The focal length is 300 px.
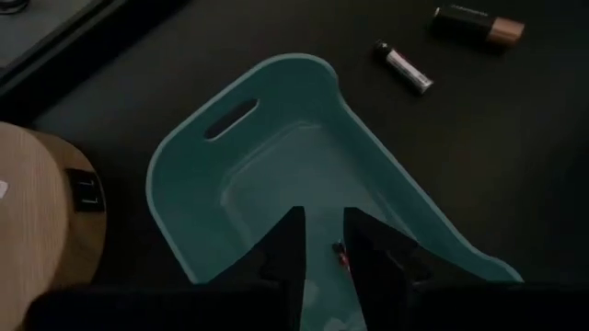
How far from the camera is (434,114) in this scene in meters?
0.183

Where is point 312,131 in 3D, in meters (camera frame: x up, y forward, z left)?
(0.023, 0.185, -0.010)

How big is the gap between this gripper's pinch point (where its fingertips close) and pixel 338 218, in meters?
0.069

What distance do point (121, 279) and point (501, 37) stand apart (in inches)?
11.04

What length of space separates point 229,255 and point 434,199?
0.121 meters

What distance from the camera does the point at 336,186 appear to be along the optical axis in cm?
17.9

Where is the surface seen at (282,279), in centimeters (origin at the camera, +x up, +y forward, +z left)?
(-2.2, 5.8, 0.3)

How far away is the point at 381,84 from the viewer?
0.627 ft

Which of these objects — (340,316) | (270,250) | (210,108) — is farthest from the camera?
(340,316)

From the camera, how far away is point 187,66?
214 millimetres

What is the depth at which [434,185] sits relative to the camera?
17.5 centimetres

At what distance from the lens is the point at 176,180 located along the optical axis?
147 millimetres

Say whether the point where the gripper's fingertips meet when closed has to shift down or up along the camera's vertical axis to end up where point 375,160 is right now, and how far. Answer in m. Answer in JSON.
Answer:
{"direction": "up", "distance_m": 0.023}

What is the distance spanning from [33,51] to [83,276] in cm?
16.5

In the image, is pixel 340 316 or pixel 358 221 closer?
pixel 358 221

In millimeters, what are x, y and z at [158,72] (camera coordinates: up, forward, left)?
(70, 217, 101)

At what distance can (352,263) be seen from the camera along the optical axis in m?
0.095

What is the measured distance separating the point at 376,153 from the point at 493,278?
0.240 ft

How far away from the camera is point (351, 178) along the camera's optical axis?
0.586 feet

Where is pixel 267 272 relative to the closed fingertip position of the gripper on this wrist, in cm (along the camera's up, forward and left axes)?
(-0.2, -4.9, 1.6)

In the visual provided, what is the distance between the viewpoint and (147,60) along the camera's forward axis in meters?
0.220

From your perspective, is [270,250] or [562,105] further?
[562,105]

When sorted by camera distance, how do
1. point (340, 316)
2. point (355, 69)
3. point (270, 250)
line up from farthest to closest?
point (355, 69)
point (340, 316)
point (270, 250)

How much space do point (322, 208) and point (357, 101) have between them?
72 mm

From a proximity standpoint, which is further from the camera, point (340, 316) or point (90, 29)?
point (90, 29)

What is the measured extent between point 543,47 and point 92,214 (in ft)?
0.981

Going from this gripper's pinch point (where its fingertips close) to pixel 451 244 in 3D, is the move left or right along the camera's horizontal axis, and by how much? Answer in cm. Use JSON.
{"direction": "right", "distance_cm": 6.2}
